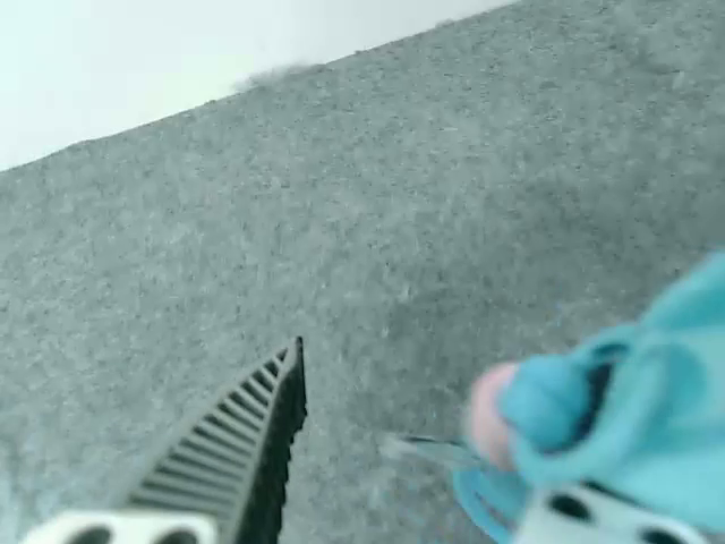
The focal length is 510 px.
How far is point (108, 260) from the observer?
1.101ft

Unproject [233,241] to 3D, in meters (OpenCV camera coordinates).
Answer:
(-0.082, -0.021, 0.326)

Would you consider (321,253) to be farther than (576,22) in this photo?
No

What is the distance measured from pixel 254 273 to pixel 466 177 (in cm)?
14.6

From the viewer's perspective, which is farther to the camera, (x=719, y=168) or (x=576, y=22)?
(x=576, y=22)

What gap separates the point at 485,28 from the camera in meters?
0.38

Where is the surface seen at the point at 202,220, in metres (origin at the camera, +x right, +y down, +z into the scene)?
(-0.105, -0.036, 0.337)

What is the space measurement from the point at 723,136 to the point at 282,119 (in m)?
0.29

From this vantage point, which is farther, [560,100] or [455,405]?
[560,100]

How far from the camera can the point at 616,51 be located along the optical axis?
36.2cm

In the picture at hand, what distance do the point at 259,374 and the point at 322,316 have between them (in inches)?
7.47

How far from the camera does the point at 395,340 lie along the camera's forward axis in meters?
0.29

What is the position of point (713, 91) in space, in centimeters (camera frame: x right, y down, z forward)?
(23.0, -12.1, 33.5)

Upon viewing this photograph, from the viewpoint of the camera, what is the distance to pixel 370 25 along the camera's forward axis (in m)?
0.39

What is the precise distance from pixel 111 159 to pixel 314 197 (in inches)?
6.20

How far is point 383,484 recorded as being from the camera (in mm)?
254

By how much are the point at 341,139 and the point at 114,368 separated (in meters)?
0.20

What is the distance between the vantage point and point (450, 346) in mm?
283

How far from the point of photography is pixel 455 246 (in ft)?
1.00

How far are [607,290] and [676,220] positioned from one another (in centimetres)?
6.4

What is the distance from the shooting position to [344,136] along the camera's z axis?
13.81 inches
